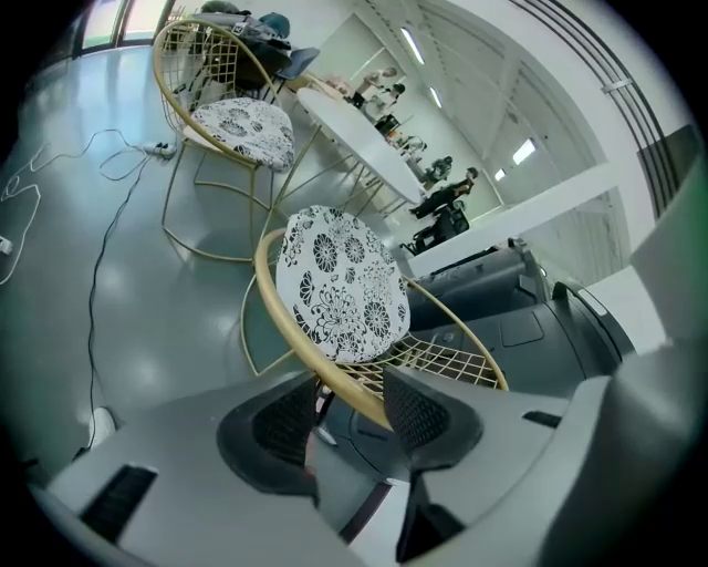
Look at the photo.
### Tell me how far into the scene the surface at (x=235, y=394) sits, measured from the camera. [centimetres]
6.8 centimetres

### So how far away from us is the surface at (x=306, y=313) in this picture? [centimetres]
31.9 centimetres

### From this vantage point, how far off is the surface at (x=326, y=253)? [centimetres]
42.3 centimetres

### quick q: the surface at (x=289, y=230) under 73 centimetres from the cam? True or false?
true

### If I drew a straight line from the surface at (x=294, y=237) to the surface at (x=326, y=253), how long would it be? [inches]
4.0 inches

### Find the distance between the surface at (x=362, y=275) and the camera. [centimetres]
47.8 centimetres

